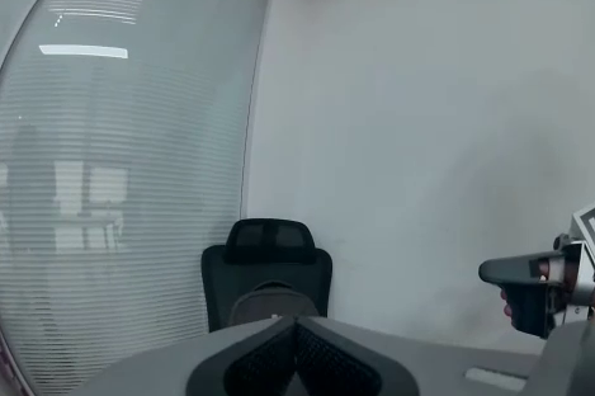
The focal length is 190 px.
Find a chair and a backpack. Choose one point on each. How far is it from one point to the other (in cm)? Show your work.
Chair: pixel (265, 269), depth ≈ 75.1 cm
Backpack: pixel (273, 301), depth ≈ 64.1 cm
Offset across the image ≈ 9.8 cm
Depth offset = 75.1 - 64.1 = 11.0 cm
Straight-line distance = √(offset across the image² + depth offset²) = √(9.8² + 11.0²) = 14.7 cm
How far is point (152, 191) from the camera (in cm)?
59.3
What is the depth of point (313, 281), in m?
0.773
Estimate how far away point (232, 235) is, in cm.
68.7
